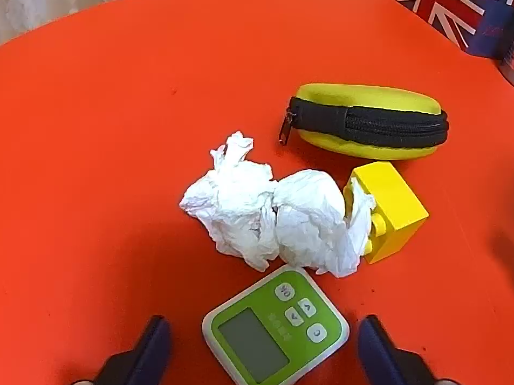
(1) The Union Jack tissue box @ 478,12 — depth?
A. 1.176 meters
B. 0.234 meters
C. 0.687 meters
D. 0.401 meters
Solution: B
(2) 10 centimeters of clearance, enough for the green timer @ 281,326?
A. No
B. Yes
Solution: B
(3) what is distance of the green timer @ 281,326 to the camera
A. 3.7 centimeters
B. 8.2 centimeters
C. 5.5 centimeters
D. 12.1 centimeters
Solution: D
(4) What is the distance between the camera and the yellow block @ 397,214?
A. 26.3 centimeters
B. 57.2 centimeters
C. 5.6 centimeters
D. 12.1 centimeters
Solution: D
